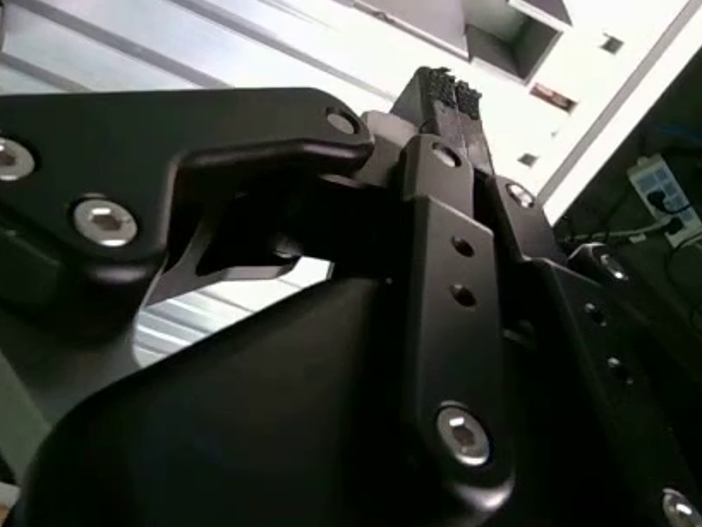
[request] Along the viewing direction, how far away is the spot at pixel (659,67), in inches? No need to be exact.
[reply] 14 in
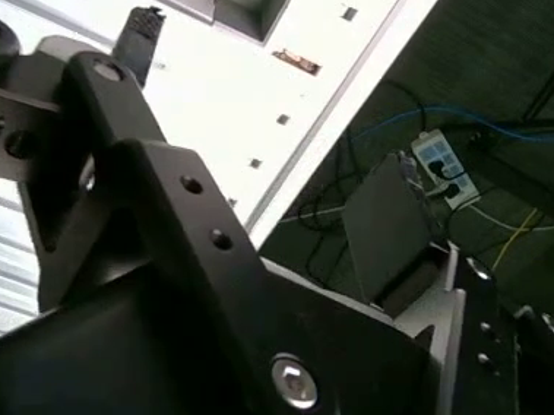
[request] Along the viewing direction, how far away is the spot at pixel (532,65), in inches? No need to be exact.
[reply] 49 in
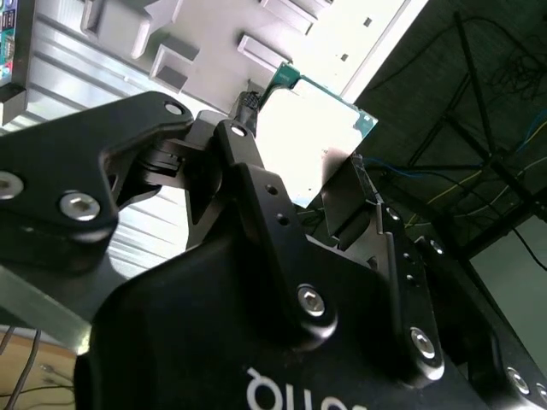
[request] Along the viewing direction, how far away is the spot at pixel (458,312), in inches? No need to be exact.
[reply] 4 in
